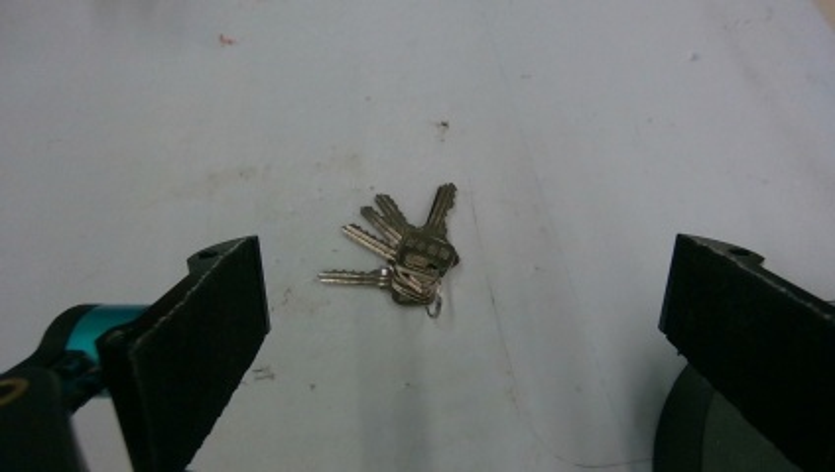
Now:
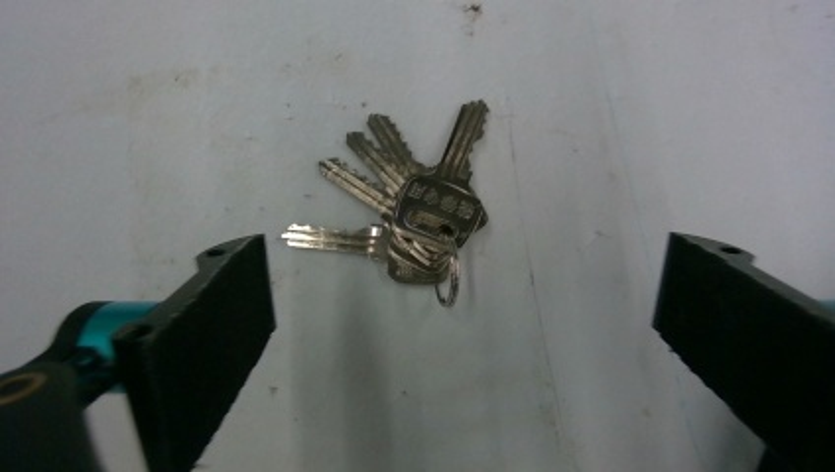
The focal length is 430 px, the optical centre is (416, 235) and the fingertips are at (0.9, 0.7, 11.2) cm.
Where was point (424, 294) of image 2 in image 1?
[418, 313]
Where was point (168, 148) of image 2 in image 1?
[235, 220]
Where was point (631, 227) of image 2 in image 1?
[558, 263]
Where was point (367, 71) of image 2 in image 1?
[373, 166]
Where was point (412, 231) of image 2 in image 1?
[409, 268]
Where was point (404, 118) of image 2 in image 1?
[400, 196]
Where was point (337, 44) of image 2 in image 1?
[352, 149]
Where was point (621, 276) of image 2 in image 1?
[554, 296]
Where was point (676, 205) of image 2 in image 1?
[586, 247]
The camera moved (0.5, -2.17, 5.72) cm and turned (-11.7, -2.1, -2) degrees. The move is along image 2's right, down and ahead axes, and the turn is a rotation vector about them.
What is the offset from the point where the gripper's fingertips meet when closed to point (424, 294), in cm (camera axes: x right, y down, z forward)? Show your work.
In image 1: (418, 313)
Lens distortion: small
Without the rotation = (418, 313) rotated by (11.7, 2.1, 2) degrees = (433, 225)
Parallax in y = 225 − 294 = -69 px
Pixels from centre = 225 − 235 = -10 px
Depth = (focal length × move down − pixels from centre × move ahead) ÷ parallax = (430 × (-2.17) − (-10) × 5.72) ÷ (-69) = (-933.1 − (-57.2)) ÷ (-69) = -875.9 ÷ (-69) = 12.7 cm
Right of the camera = (x − centre x) × depth ÷ focal length = (424 − 416) × 12.7 ÷ 430 = 0.2 cm
Down from the camera = (y − centre y) × depth ÷ focal length = (294 − 235) × 12.7 ÷ 430 = 1.7 cm
Offset = (right, down, depth) − fingertips = (0.2, 1.7, 12.7) − (0.9, 0.7, 11.2) = (-0.7, 1.0, 1.5) cm
Between the fingers? maybe
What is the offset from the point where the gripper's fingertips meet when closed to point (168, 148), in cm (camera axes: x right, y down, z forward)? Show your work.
In image 1: (235, 220)
Lens distortion: small
Without the rotation = (235, 220) rotated by (11.7, 2.1, 2) degrees = (250, 125)
Parallax in x = 250 − 168 = 82 px
Pixels from centre = 250 − 416 = -166 px
Depth = (focal length × move right − pixels from centre × move ahead) ÷ parallax = (430 × 0.5 − (-166) × 5.72) ÷ 82 = (215 − (-949.52)) ÷ 82 = 1164.52 ÷ 82 = 14.2 cm
Right of the camera = (x − centre x) × depth ÷ focal length = (168 − 416) × 14.2 ÷ 430 = -8.2 cm
Down from the camera = (y − centre y) × depth ÷ focal length = (148 − 235) × 14.2 ÷ 430 = -2.9 cm
Offset = (right, down, depth) − fingertips = (-8.2, -2.9, 14.2) − (0.9, 0.7, 11.2) = (-9.1, -3.6, 3.0) cm
Between the fingers? no
